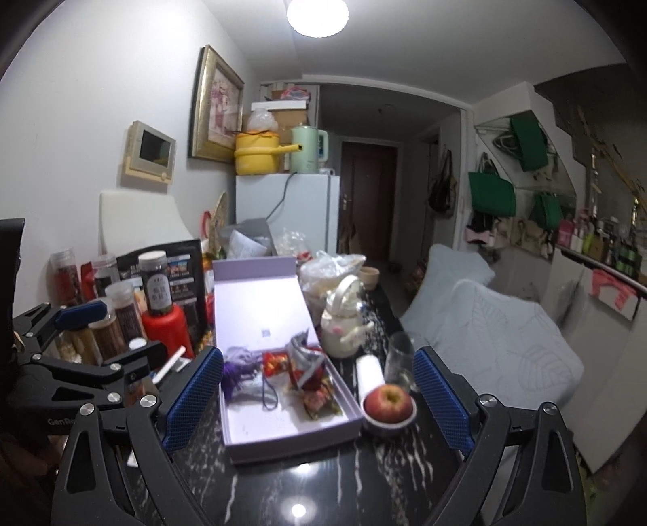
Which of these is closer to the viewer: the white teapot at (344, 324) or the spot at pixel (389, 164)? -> white teapot at (344, 324)
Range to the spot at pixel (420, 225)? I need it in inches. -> 123.2
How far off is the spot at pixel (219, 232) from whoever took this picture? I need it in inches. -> 31.0
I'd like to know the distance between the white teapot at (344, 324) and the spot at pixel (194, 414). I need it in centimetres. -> 46.7
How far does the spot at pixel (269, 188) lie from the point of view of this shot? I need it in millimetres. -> 1121
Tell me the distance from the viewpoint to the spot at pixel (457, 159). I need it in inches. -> 69.4
